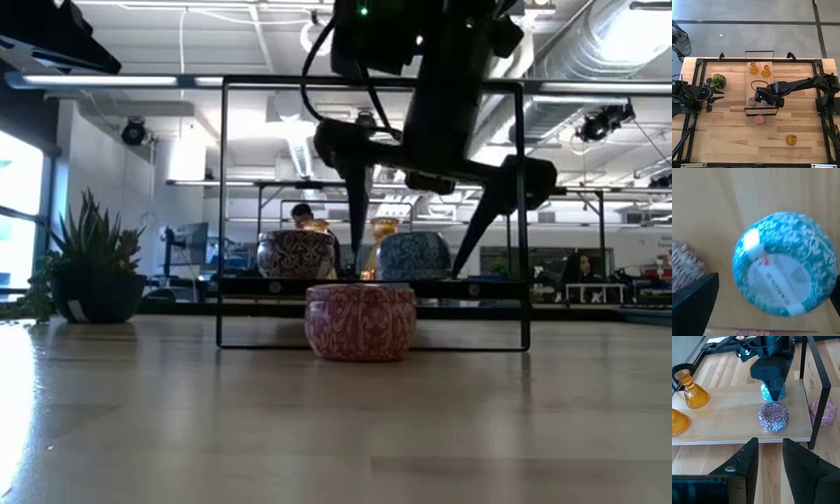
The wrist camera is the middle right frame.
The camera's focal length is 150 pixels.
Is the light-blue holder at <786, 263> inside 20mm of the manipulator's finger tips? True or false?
False
